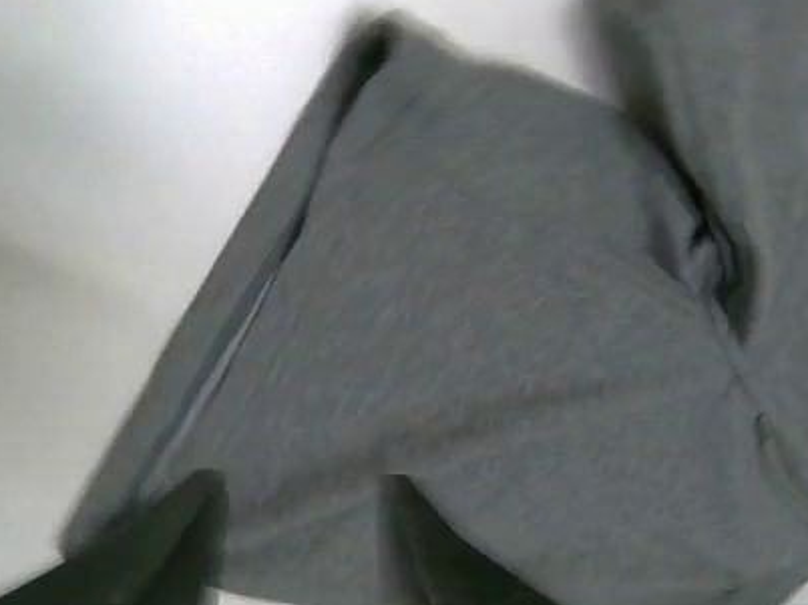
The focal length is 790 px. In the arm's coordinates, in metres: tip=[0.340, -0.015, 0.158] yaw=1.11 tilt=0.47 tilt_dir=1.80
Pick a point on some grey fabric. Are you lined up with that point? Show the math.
Grey fabric: pixel (670, 382)
Where the gripper would land: (152, 223)
Offset right in the picture ≈ 0.245 m
Offset up in the picture ≈ -0.116 m
Picture right, in the arm's axes = (cos(yaw), sin(yaw)) = (cos(1.11), sin(1.11)) = (0.445, 0.896)
Picture up, in the arm's axes = (-sin(yaw), cos(yaw)) = (-0.896, 0.445)
Move = offset right * picture right + offset up * picture up = 0.245 * (0.445, 0.896) + (-0.116) * (-0.896, 0.445) = (0.213, 0.168) m
New position = tip + move = (0.340, -0.015) + (0.213, 0.168) = (0.553, 0.153) m
Length of the move = sqrt(0.213^2 + 0.168^2) = 0.271 m
Lined up (within 0.02 m)? 0.271 >= 0.02, so no
